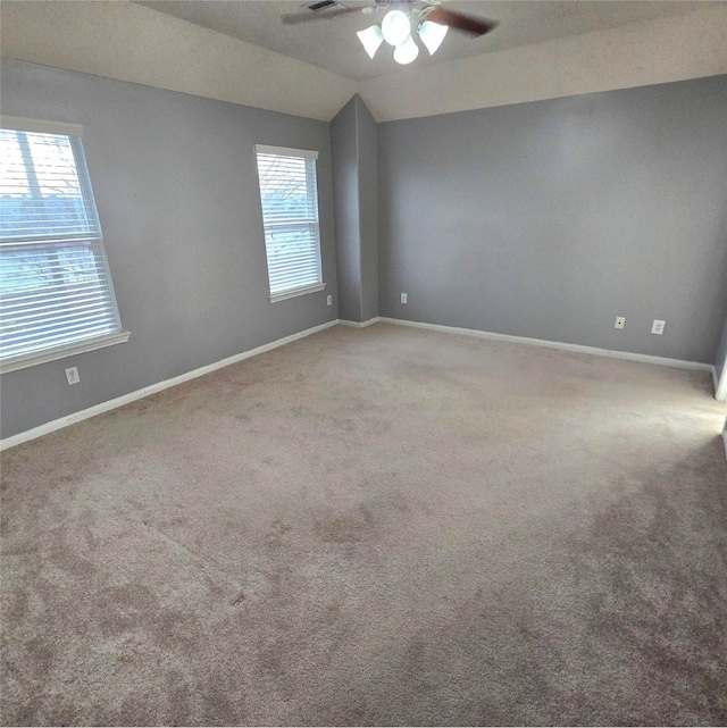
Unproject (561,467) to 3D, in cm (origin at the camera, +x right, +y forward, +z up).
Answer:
(110, 241, -57)

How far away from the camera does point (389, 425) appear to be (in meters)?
2.91

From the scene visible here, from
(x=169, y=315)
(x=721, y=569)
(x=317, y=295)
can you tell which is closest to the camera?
(x=721, y=569)

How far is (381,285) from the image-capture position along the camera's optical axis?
529 cm

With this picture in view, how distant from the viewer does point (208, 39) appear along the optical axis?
291 centimetres

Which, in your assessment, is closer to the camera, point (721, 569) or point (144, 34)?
point (721, 569)

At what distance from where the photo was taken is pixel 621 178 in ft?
12.0

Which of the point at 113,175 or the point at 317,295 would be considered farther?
the point at 317,295

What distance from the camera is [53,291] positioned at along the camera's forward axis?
2799 millimetres

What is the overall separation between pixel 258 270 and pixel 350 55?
1.94m

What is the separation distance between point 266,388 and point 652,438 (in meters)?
2.72

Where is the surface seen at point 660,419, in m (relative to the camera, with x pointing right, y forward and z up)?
(1.99, 2.90, -0.37)

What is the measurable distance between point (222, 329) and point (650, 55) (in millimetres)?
3953

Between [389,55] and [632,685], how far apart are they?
4056 mm

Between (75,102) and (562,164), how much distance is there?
375cm

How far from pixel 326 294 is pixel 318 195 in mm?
1083

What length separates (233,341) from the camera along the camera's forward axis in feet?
13.5

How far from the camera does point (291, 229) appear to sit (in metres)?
4.43

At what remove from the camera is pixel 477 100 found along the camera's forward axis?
399cm

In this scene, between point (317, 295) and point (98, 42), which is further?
point (317, 295)

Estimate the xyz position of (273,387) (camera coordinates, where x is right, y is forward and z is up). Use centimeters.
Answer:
(-74, 354, -20)

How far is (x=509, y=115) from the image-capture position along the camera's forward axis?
398 centimetres

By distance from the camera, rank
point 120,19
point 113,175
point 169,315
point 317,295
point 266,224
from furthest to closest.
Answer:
point 317,295, point 266,224, point 169,315, point 113,175, point 120,19
